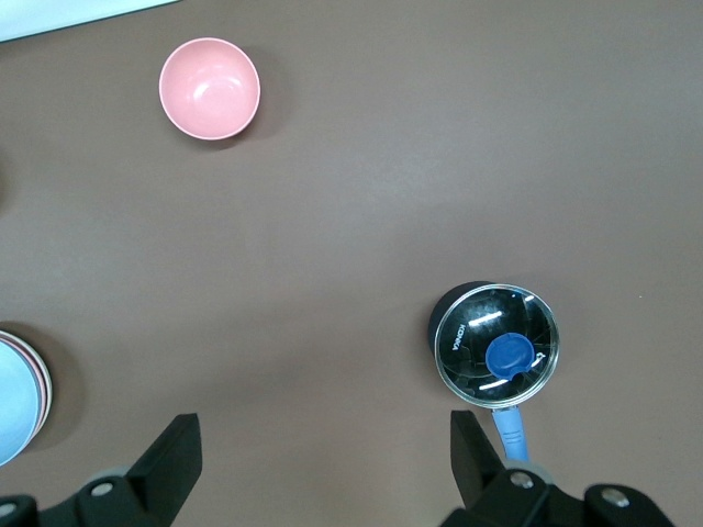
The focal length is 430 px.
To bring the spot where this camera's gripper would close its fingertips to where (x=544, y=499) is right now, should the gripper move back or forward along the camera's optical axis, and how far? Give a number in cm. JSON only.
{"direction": "back", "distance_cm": 6.6}

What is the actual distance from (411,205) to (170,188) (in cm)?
35.9

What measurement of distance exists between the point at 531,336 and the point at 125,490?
0.555 m

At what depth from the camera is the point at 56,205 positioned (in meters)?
0.630

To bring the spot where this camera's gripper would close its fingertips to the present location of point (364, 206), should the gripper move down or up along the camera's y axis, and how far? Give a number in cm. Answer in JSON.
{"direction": "up", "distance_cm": 14.7}

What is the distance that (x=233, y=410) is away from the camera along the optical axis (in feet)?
2.154

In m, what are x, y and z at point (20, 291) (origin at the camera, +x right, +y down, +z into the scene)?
(-0.507, 0.040, 0.638)

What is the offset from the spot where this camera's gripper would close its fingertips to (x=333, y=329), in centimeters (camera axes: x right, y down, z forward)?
(-2.1, 3.9, 48.5)

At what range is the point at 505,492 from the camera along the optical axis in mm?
100

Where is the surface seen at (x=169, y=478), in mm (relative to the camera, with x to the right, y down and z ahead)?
(-54, 63, 124)

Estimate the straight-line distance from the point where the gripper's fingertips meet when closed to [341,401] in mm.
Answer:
517

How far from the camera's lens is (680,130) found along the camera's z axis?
0.626m

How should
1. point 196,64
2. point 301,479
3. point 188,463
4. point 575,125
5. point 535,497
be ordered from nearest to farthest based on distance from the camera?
point 535,497 → point 188,463 → point 196,64 → point 575,125 → point 301,479

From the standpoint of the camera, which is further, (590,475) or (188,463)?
(590,475)

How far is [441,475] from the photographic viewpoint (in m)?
0.671

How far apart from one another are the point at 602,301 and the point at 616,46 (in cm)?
37.7

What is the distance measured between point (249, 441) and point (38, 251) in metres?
0.431

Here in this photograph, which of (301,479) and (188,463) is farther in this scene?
(301,479)

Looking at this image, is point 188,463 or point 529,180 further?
point 529,180

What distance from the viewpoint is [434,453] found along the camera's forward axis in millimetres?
667

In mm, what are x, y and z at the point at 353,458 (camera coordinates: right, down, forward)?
(-2, 304, 666)

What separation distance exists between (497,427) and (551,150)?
1.352 ft

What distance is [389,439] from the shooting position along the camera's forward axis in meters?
0.665

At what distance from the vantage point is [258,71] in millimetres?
616

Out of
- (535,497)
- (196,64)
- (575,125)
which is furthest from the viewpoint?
(575,125)

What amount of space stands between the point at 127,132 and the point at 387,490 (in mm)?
677

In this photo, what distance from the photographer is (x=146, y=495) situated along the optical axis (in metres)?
0.113
